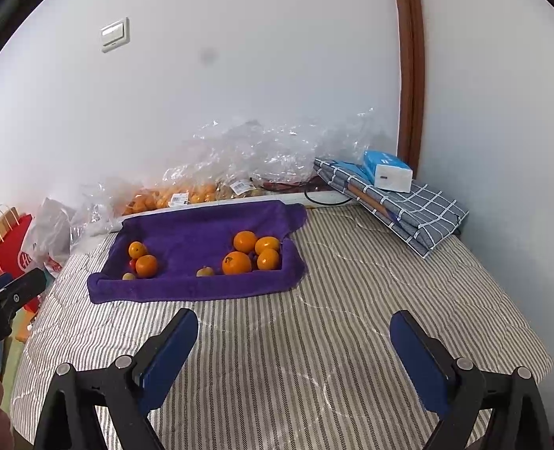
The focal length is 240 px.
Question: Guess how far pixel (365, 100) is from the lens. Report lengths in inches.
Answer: 23.0 inches.

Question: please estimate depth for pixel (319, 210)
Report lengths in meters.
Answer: I'd estimate 0.514 meters.

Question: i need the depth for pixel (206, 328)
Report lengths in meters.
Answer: I'd estimate 0.286 meters.

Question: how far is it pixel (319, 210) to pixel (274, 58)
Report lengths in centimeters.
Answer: Close to 40.3 centimeters.

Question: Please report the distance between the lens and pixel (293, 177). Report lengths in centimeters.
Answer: I'd say 52.0 centimeters.

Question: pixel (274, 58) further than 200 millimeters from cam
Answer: yes

